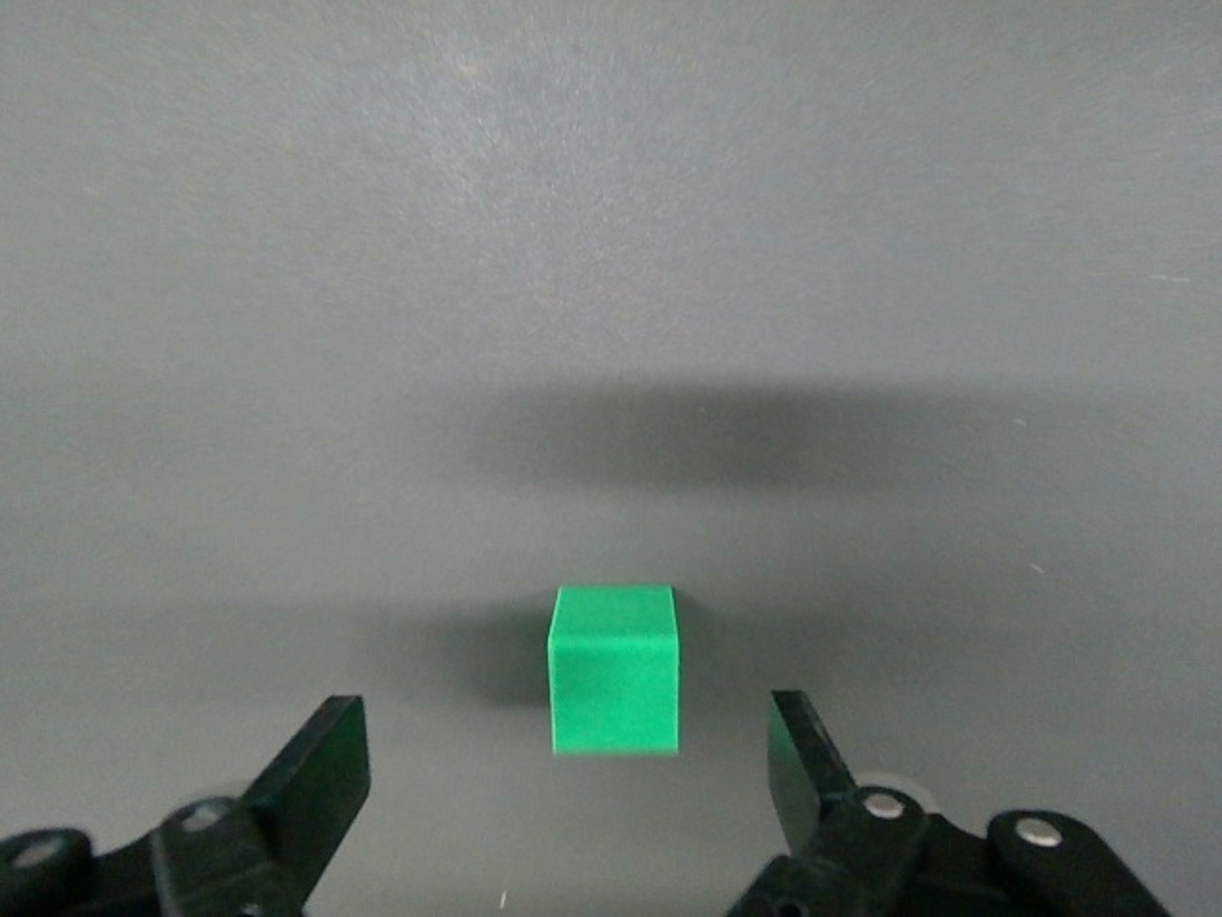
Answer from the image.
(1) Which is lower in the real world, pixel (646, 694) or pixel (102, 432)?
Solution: Pixel (102, 432)
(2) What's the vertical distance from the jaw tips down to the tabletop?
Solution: Roughly 6 centimeters
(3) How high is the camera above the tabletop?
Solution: Roughly 21 centimeters
